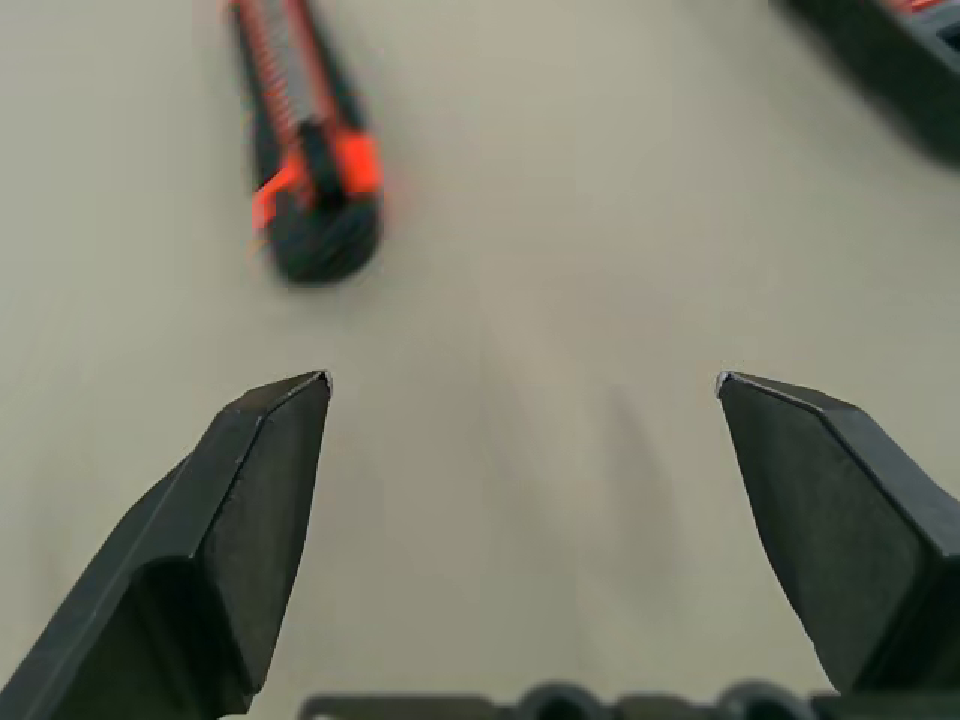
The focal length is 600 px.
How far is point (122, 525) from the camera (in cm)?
6.1
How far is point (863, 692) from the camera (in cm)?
6.7
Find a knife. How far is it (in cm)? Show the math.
Position in the image: (305, 152)
Endpoints: (253, 144), (366, 131)
Apparent size = √((366 − 253)² + (144 − 131)²) = 114 px
Actual size ≈ 3.4 cm
Distance = focal length × actual size ÷ apparent size = 600 × 3.4 ÷ 114 = 17.9 cm
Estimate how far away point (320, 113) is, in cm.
17.4
